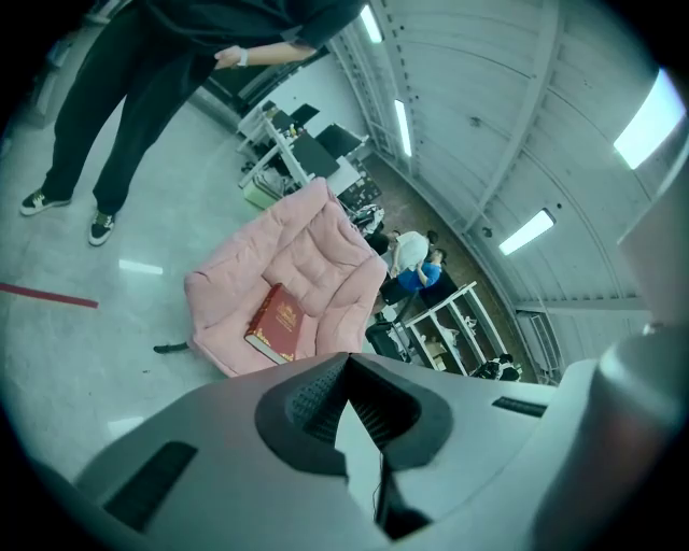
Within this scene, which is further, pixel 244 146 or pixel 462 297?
pixel 462 297

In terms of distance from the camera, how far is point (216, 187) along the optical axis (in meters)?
1.264

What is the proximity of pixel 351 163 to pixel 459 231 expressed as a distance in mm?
3119

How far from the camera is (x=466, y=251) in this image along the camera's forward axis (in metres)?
3.031

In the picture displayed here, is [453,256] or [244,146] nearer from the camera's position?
[244,146]

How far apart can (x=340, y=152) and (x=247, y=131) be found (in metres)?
2.821

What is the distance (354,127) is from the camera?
11.113 ft

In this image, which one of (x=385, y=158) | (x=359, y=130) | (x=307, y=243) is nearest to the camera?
(x=307, y=243)

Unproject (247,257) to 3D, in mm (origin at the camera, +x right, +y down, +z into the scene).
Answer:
(-264, -35, 391)

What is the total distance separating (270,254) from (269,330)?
0.250 m

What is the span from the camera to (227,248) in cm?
34.6

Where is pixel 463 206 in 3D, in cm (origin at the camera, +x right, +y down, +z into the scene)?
(239.2, -133.7, 280.2)

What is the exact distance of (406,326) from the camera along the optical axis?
2854 mm

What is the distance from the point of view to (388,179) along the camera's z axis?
3931 millimetres

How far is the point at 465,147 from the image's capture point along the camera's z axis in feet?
5.638

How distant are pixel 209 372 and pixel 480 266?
4.152 m

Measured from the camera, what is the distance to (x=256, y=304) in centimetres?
49.9

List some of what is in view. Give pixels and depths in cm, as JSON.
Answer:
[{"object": "book", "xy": [277, 322], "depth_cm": 49.3}]
